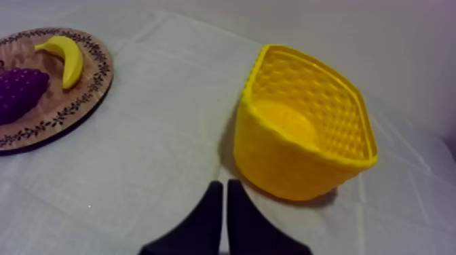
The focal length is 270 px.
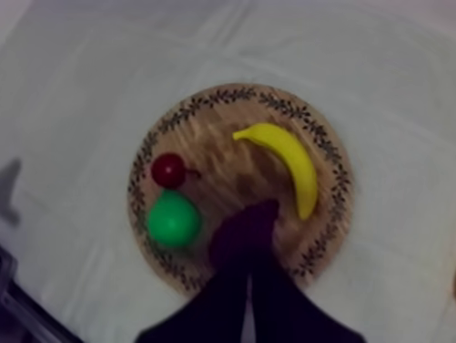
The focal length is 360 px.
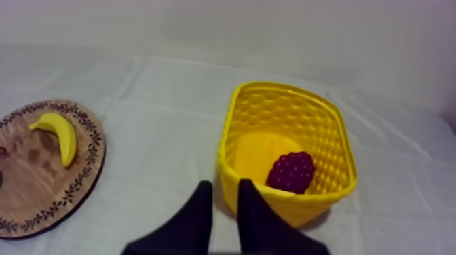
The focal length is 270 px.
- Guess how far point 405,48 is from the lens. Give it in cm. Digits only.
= 57.3
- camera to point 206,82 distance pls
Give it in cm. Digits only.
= 58.1
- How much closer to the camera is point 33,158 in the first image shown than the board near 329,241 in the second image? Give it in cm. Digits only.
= 17.8
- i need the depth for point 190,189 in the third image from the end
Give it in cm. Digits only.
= 29.7
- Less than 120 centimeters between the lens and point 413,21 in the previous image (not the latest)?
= Yes.
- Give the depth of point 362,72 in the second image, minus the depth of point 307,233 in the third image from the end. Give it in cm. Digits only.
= 17.7
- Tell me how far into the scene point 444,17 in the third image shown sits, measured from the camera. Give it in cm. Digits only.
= 50.0
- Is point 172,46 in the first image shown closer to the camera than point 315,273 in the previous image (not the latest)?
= No.
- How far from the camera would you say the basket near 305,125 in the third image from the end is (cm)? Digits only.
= 44.5
